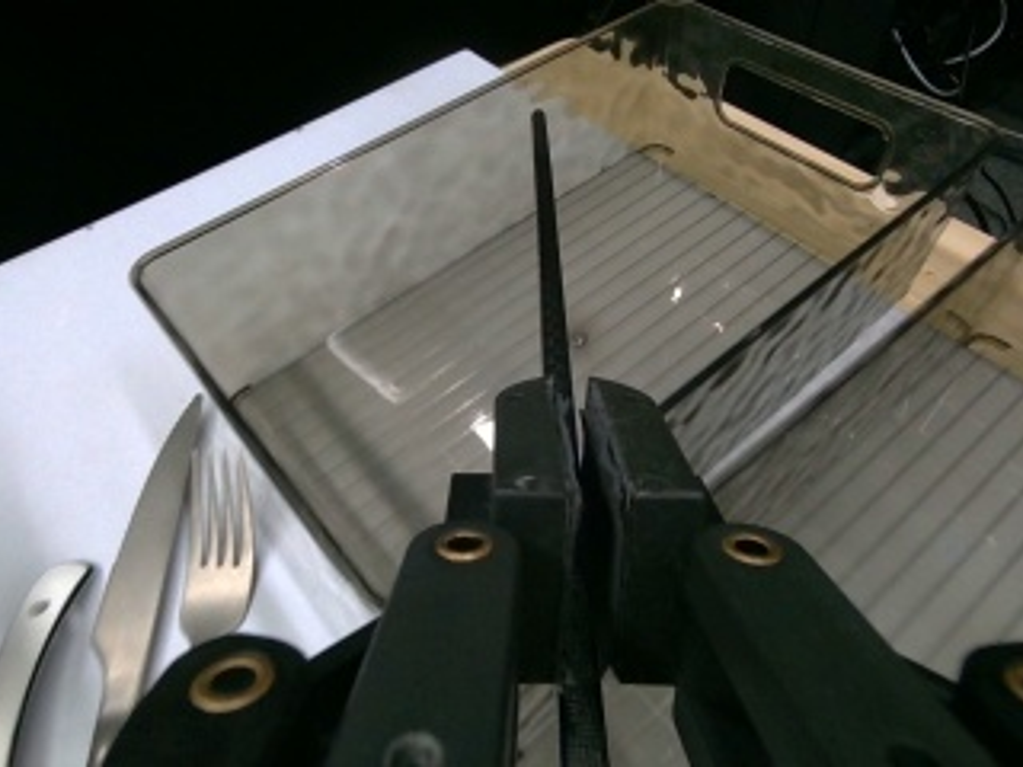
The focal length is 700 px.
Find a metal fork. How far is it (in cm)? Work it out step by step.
Location: (218, 583)
Opposite edges: (188, 548), (252, 553)
Size in the image = √((252 − 188)² + (553 − 548)²) = 64 px
True size ≈ 2.3 cm
Depth = focal length × true size ÷ size in the image = 700 × 2.3 ÷ 64 = 25.2 cm
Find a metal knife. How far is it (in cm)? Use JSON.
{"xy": [132, 596], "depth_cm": 23.4}
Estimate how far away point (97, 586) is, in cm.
23.9
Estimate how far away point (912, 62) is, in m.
1.191
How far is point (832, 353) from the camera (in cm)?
26.7
